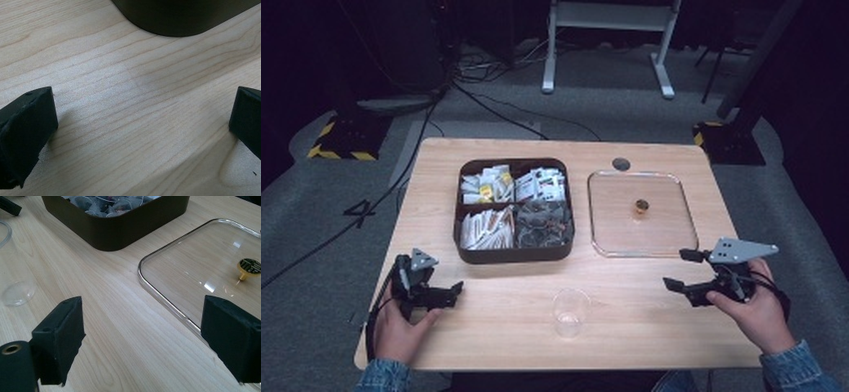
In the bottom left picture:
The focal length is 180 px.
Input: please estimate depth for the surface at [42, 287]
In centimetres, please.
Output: 26.0
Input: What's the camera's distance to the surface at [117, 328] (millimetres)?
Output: 223
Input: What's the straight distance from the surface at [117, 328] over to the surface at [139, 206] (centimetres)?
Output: 19.1
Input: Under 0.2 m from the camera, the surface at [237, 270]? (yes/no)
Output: no
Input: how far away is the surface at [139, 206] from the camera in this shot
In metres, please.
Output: 0.278
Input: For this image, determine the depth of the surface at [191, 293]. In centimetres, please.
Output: 25.7
